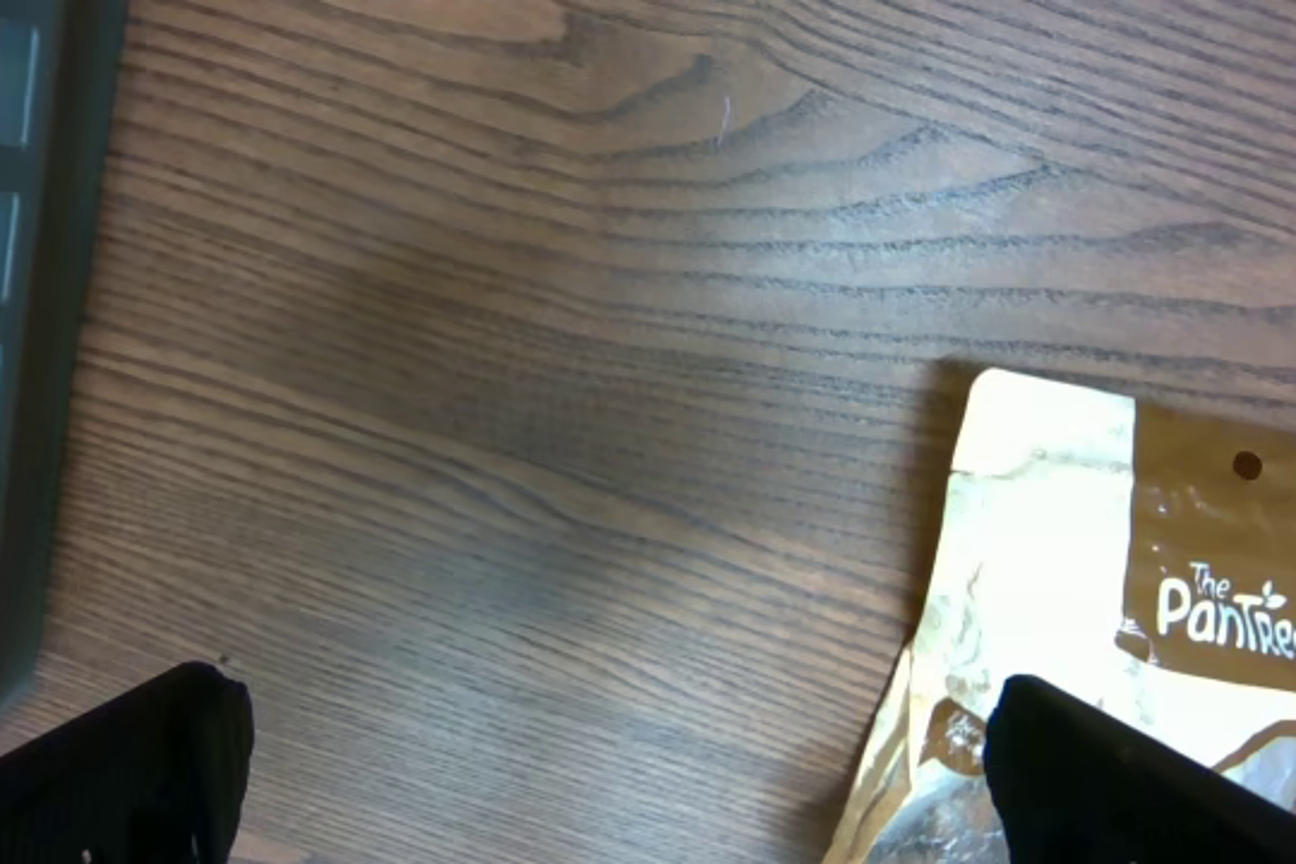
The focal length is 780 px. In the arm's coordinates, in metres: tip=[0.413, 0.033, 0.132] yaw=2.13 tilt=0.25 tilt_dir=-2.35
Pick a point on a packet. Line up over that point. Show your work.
Packet: at (1153, 579)
Where the gripper would land: (636, 448)
Gap right in the image ≈ 0.128 m
Gap up in the image ≈ -0.021 m
Image right, in the arm's axes = (cos(yaw), sin(yaw)) = (cos(2.13), sin(2.13)) = (-0.531, 0.848)
Image up, in the arm's axes = (-sin(yaw), cos(yaw)) = (-0.848, -0.531)
Move = gap right × image right + gap up × image up = 0.128 × (-0.531, 0.848) + (-0.021) × (-0.848, -0.531) = (-0.050, 0.120) m
Target = tip + move = (0.413, 0.033) + (-0.050, 0.120) = (0.363, 0.153) m
Length of the move = √((-0.050)² + 0.120²) = 0.130 m
Lined up before moving (within 0.02 m)? 0.130 ≥ 0.02, so no
